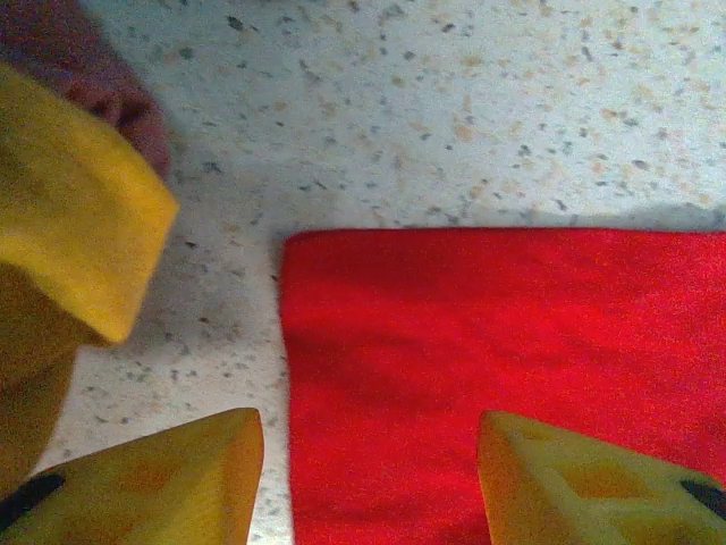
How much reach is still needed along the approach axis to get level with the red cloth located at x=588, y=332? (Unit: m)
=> 0.040 meters.
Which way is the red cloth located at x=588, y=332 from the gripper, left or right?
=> Right.
